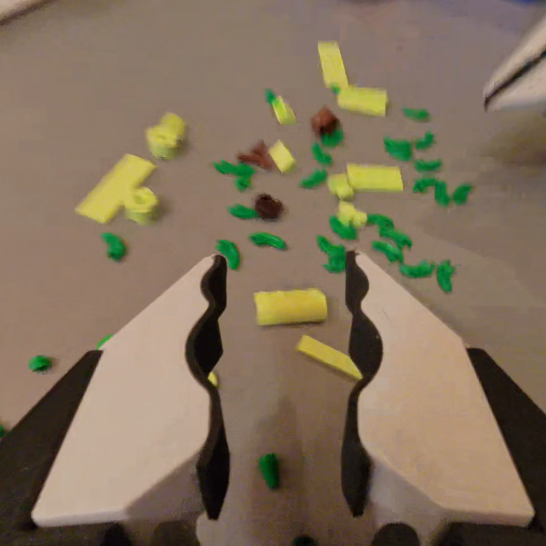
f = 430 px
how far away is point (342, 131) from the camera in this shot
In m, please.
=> About 0.286 m from the camera.
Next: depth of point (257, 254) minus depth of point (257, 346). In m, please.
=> Point (257, 254) sits 0.031 m further back.
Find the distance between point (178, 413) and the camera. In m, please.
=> Estimated at 0.078 m.
